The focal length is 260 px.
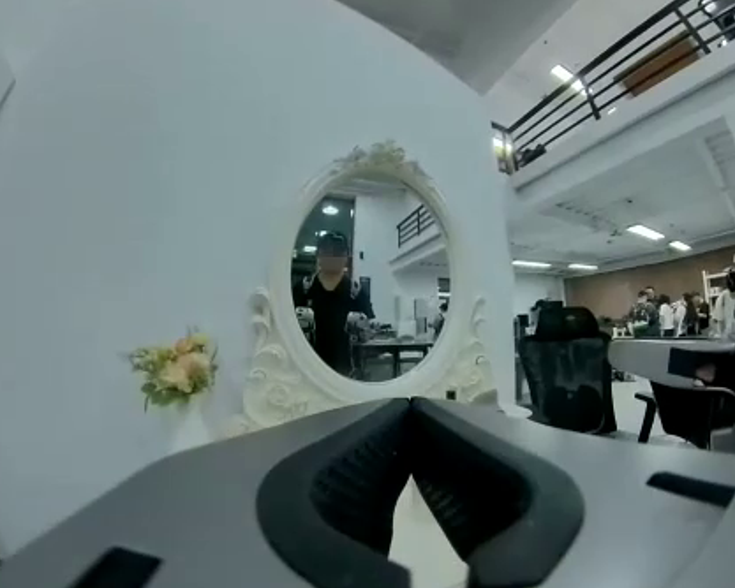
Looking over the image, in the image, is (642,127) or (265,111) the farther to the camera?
(642,127)

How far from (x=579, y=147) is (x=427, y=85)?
3.24 meters

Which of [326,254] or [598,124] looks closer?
[326,254]

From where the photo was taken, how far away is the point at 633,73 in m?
1.64

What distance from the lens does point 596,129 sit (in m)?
2.14

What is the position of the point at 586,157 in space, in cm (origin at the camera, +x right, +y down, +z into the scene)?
(288.1, -181.4, 255.0)

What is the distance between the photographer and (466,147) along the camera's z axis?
83.0 cm

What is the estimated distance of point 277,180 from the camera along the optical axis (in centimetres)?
81.8

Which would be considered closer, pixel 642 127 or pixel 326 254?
pixel 326 254

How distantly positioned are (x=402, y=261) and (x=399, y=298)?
0.12m

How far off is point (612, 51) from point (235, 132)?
4.50m

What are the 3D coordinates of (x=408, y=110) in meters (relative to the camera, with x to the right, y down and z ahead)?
(0.124, -0.646, 0.801)

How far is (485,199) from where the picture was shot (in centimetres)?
84.3

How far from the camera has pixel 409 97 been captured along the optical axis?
0.80m

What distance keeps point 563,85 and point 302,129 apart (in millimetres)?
4271

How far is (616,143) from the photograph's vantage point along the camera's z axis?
78.41 inches

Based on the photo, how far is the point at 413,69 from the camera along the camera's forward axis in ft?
2.60
